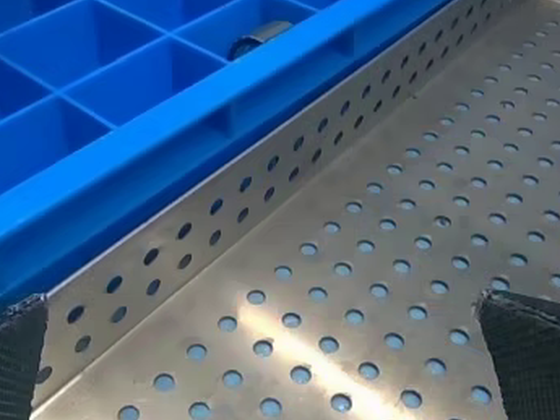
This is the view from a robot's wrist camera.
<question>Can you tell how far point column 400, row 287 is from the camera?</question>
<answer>24.2 cm, roughly.</answer>
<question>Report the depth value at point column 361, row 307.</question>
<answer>The camera is 23.3 cm from point column 361, row 307.</answer>
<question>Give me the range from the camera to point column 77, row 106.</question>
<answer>Point column 77, row 106 sits about 22.8 cm away.</answer>
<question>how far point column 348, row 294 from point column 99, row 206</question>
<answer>~9.7 cm</answer>
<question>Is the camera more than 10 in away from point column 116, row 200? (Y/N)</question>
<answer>N.</answer>
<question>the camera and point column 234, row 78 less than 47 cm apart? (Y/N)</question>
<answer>Y.</answer>
